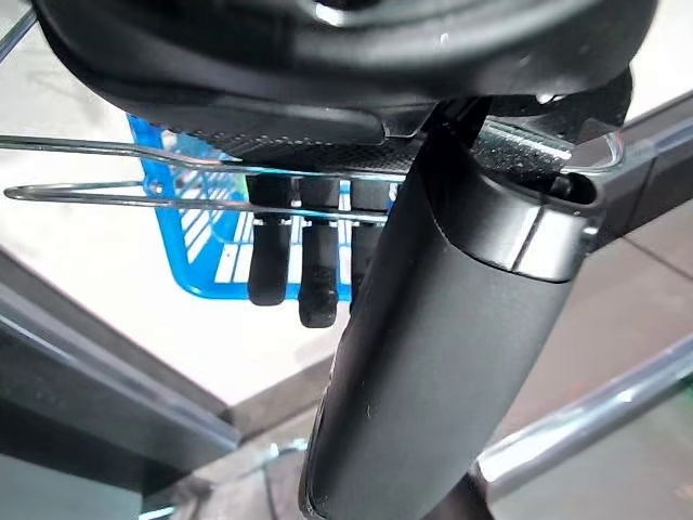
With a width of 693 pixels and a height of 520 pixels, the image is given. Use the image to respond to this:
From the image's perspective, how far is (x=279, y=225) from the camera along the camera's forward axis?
0.160m

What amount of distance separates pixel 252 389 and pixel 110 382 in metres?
0.515

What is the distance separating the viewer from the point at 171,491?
1.081 metres

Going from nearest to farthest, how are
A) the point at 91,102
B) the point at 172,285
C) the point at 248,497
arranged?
the point at 91,102 → the point at 172,285 → the point at 248,497

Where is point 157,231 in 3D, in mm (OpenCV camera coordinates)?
(-405, -48, 730)

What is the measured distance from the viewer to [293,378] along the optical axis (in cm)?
116.9

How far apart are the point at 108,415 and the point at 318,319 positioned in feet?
2.874

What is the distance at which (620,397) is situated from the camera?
0.608 m

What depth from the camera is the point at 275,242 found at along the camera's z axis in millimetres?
159

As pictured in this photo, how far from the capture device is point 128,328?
0.844 metres

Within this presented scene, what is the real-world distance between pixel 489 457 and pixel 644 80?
107.6cm

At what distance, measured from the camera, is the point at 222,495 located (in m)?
1.150

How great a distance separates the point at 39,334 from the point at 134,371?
22.3 centimetres

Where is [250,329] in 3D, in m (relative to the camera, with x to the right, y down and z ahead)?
(-0.293, 0.216, 1.005)

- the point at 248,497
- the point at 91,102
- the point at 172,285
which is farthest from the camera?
the point at 248,497

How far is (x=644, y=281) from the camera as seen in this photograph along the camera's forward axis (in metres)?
0.975

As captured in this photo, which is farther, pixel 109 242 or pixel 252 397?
pixel 252 397

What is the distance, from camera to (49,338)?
0.621 metres

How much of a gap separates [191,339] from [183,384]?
139 mm

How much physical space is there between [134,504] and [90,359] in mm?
613

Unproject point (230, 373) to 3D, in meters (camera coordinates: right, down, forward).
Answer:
(-0.378, 0.365, 1.081)

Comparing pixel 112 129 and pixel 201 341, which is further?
pixel 201 341
